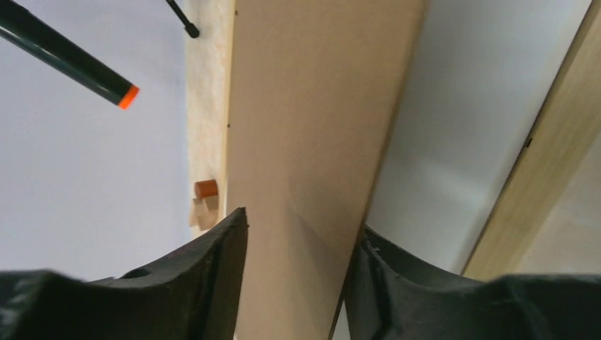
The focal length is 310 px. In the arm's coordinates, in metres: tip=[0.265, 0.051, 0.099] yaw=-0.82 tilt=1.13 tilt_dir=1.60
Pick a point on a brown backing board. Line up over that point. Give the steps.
Brown backing board: at (566, 129)
Spot straight below the gripper: (292, 214)
Gap right in the image: about 0.074 m
Gap up in the image: about 0.044 m
Image right, in the arm's axes = (cos(yaw), sin(yaw)) = (cos(-0.82), sin(-0.82)) = (0.682, -0.731)
Image up, in the arm's axes = (-sin(yaw), cos(yaw)) = (0.731, 0.682)
Move = gap right * image right + gap up * image up = 0.074 * (0.682, -0.731) + 0.044 * (0.731, 0.682) = (0.083, -0.024) m
New position = tip + move = (0.265, 0.051) + (0.083, -0.024) = (0.348, 0.027) m
Length of the move = sqrt(0.083^2 + (-0.024)^2) = 0.086 m
Lined up before moving (within 0.02 m)? 0.086 >= 0.02, so no
